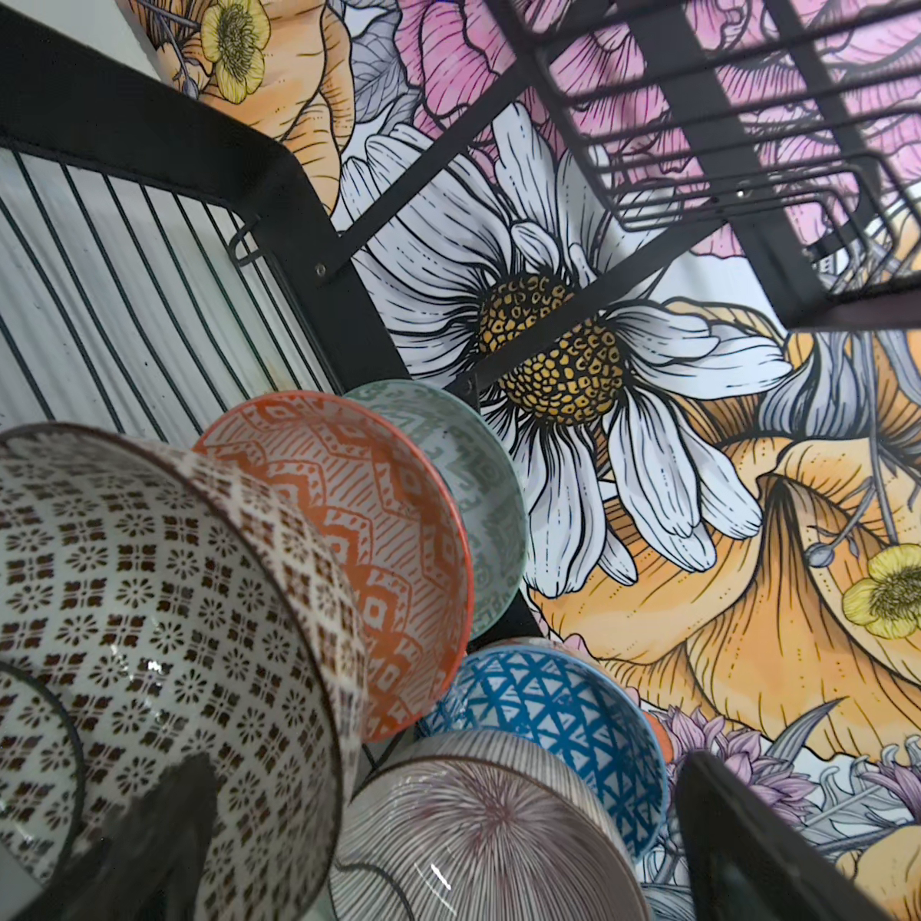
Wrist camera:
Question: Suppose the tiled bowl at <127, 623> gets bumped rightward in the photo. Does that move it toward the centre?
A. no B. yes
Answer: B.

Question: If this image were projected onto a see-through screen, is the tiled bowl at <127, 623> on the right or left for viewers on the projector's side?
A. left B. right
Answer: A.

